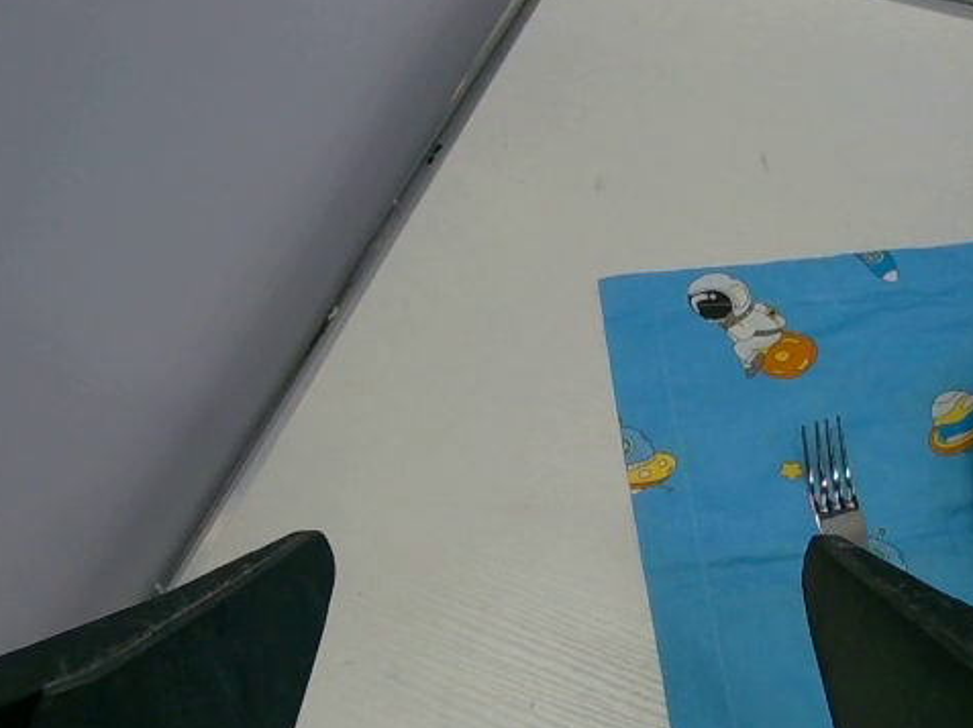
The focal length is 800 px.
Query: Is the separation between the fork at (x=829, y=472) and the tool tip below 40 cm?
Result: yes
